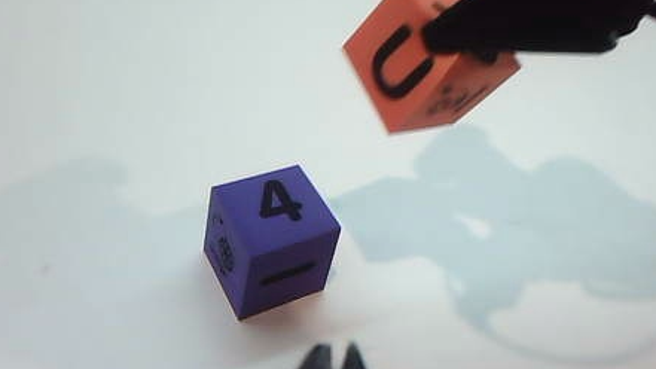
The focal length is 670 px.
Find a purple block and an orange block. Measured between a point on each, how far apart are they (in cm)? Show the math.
Purple block: at (272, 232), depth ≈ 33.7 cm
Orange block: at (417, 88), depth ≈ 30.1 cm
Offset across the image ≈ 10.1 cm
Depth offset = 33.7 - 30.1 = 3.6 cm
Distance = √(offset across the image² + depth offset²) = √(10.1² + 3.6²) = 10.7 cm
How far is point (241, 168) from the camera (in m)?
0.436
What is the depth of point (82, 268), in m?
0.351
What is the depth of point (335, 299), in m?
0.374
